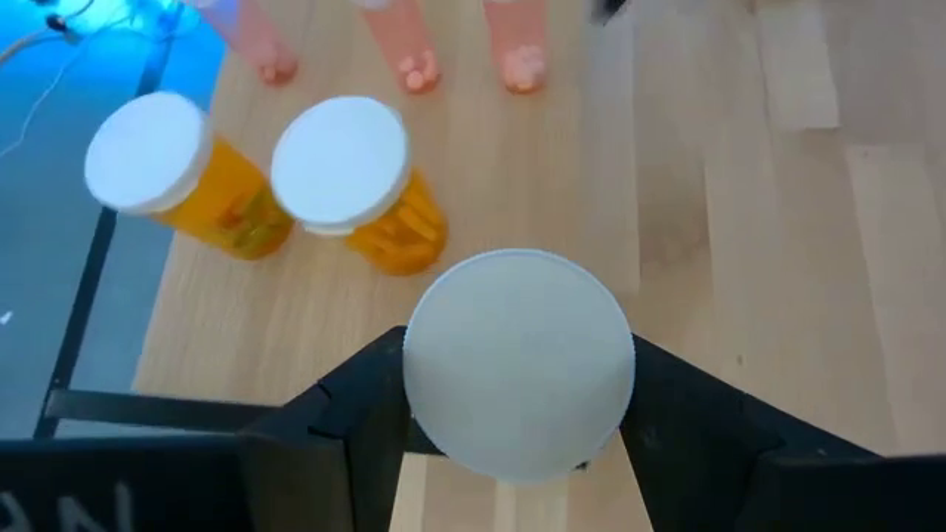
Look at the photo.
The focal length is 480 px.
<question>Depth-wise, which is further back, the white cap at (521,342) or the orange bottle at (169,175)? Answer in JSON.</question>
<answer>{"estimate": "orange bottle"}</answer>
<question>Verify: width of the white cap at (521,342) > 10 centimeters? Answer in JSON.</question>
<answer>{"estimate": false}</answer>
